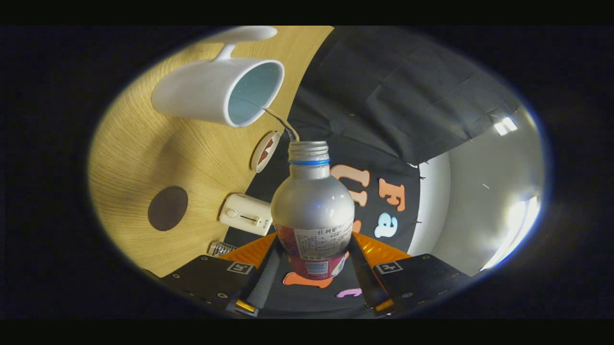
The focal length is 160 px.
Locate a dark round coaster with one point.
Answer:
(167,208)

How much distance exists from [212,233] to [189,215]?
240 mm

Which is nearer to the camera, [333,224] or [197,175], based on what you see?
[333,224]

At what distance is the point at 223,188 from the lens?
1.457ft

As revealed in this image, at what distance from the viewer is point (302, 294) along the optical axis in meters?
0.745

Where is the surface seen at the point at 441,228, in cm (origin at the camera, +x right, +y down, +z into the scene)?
(182.1, 80.0, 153.5)

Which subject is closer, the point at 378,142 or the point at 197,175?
the point at 197,175

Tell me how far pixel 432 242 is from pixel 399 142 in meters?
1.702

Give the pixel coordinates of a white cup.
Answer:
(215, 91)

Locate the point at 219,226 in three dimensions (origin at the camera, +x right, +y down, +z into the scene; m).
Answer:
(-0.371, 0.222, 0.527)

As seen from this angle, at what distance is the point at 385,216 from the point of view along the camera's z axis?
106.8cm

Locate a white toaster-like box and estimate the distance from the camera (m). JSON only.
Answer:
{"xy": [245, 213], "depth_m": 0.527}

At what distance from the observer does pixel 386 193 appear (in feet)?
3.679

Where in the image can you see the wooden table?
[144, 158]

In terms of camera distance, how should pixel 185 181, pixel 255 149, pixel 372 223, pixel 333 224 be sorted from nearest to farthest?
pixel 333 224 < pixel 185 181 < pixel 255 149 < pixel 372 223

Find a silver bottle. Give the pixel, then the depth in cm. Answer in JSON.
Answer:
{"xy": [312, 206], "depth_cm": 9.6}

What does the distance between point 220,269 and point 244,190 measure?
0.749 metres

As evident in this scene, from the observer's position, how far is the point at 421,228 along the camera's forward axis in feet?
4.717

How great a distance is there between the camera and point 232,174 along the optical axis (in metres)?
0.474

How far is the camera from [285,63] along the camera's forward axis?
312mm

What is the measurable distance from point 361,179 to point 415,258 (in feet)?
3.529

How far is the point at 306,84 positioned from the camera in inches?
30.38
